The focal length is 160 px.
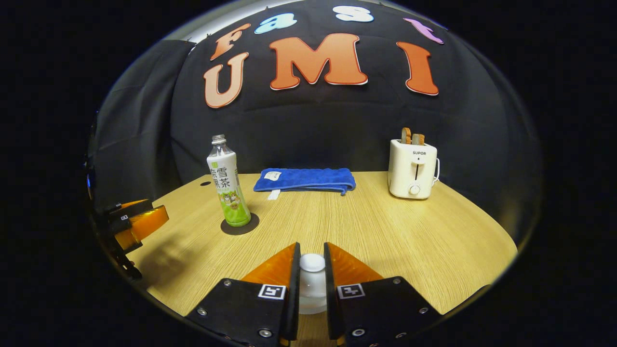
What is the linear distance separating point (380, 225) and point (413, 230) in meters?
0.075

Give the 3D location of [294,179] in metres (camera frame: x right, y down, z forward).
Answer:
(-0.048, 0.006, 0.530)

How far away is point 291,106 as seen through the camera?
0.539 meters

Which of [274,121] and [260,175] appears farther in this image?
[260,175]

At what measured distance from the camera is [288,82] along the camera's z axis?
1.604 ft

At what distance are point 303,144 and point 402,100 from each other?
1.523ft

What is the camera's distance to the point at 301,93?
1.669 feet

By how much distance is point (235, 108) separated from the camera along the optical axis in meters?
0.569

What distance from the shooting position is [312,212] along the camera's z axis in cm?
35.9

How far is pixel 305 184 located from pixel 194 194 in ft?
1.442

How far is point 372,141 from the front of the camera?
560mm

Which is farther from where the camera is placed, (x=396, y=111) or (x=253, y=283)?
(x=396, y=111)

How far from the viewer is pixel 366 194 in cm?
43.3

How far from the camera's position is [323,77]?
465 millimetres

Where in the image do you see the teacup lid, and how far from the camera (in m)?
(312, 262), 0.118 m

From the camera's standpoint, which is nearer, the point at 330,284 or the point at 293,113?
the point at 330,284

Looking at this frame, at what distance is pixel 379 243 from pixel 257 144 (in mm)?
604

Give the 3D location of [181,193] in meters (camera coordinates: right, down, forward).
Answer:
(-0.553, 0.075, 0.505)
